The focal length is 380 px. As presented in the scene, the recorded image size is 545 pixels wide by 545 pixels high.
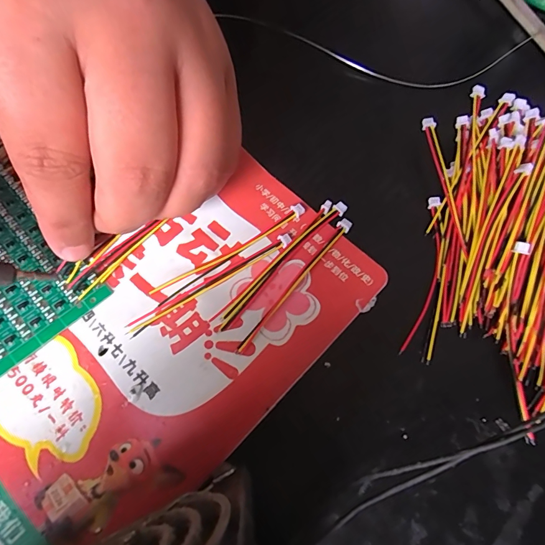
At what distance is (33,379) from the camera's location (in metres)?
0.136

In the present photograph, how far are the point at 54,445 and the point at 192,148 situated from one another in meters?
0.110

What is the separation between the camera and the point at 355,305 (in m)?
0.150

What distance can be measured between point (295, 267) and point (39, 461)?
0.113m

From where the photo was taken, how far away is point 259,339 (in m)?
0.140

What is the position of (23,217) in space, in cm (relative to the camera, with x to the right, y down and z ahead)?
(-10.3, -2.3, 15.5)

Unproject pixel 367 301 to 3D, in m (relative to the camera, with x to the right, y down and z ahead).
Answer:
(0.038, 0.012, 0.150)

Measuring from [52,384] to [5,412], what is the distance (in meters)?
0.017

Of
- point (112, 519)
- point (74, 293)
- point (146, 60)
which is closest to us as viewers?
point (146, 60)

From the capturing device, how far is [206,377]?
0.437 feet

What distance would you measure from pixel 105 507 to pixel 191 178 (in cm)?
11.1

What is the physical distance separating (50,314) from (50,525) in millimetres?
70

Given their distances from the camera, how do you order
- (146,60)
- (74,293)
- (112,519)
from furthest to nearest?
1. (74,293)
2. (112,519)
3. (146,60)

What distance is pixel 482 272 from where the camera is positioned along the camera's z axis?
148mm

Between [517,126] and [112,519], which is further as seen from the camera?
[517,126]

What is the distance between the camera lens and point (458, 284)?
0.152 meters

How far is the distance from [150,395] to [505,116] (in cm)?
18.1

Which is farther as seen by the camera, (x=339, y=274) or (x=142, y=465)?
(x=339, y=274)

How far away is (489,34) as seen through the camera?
0.223m

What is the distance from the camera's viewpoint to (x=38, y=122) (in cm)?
10.2

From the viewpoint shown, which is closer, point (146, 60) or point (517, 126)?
point (146, 60)

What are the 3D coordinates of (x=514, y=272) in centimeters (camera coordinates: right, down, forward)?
(9.3, 0.0, 14.5)

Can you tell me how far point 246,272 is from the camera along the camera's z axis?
15.4cm
